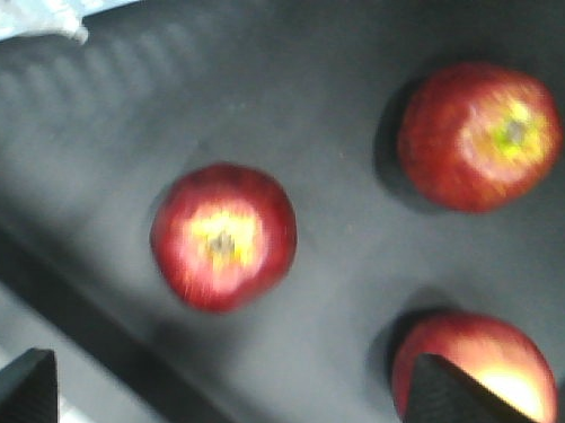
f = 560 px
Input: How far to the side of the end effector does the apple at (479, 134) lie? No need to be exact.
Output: Roughly 11 cm to the right.
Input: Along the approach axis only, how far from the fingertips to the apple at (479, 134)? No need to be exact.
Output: About 16 cm.
